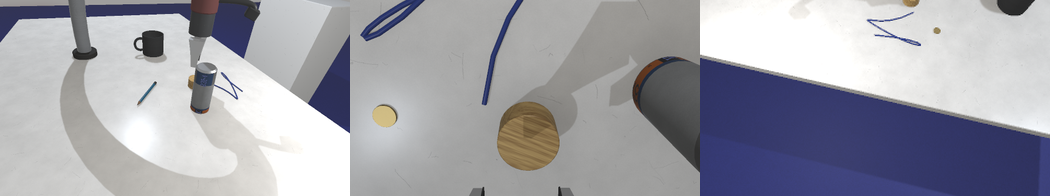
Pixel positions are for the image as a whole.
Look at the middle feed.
[INFO] the coin located at x=384, y=116 depth from viewpoint: 244 mm
[INFO] the point at x=383, y=117 z distance from camera: 244 mm
[INFO] the cylinder located at x=527, y=136 depth from viewpoint: 221 mm
[INFO] the point at x=646, y=34 camera depth: 225 mm
[INFO] the point at x=430, y=132 camera distance: 251 mm
